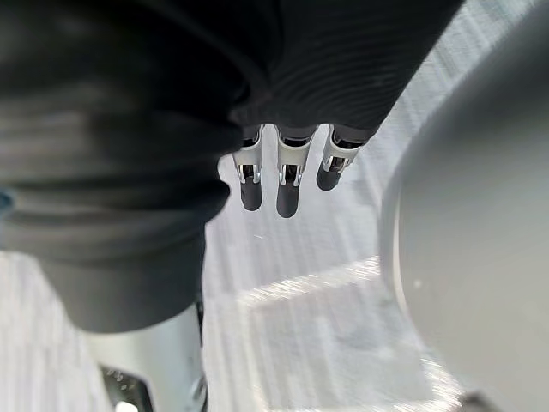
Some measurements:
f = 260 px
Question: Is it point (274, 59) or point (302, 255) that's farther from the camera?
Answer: Point (302, 255)

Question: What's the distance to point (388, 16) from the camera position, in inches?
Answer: 1.9 inches

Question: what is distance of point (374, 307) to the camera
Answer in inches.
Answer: 20.8 inches

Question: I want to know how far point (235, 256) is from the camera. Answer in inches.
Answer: 28.3 inches

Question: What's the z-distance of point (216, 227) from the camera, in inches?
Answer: 30.3 inches

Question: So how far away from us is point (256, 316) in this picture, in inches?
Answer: 25.9 inches

